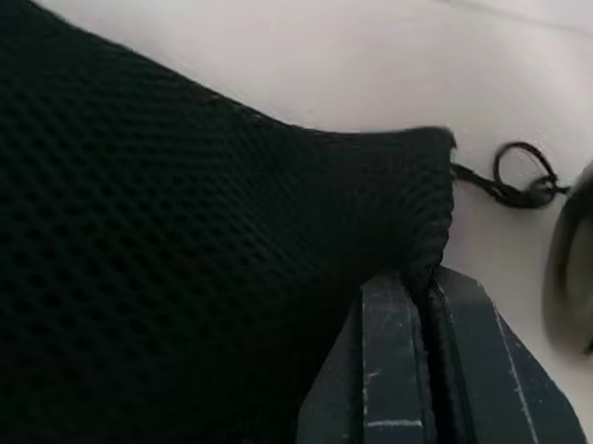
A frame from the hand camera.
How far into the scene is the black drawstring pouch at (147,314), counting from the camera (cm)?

8.8 cm

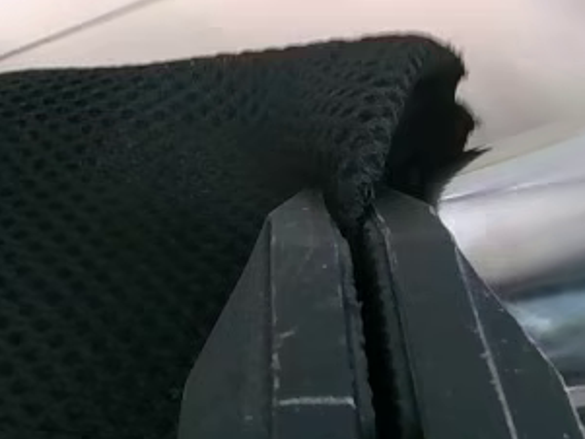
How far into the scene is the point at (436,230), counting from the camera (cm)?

8.4 cm

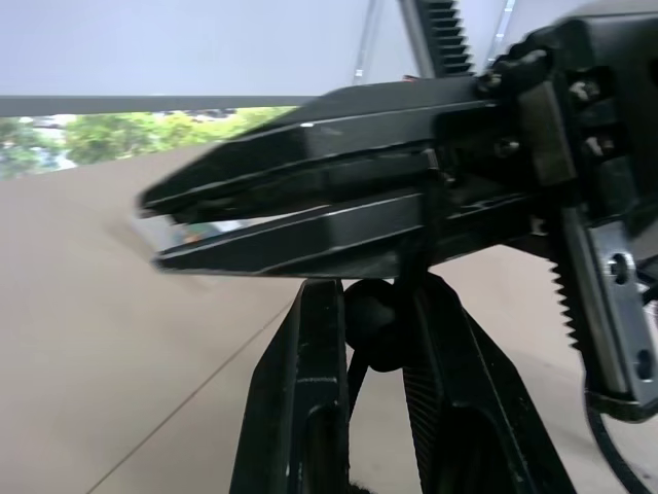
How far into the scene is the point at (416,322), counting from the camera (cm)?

7.3 cm

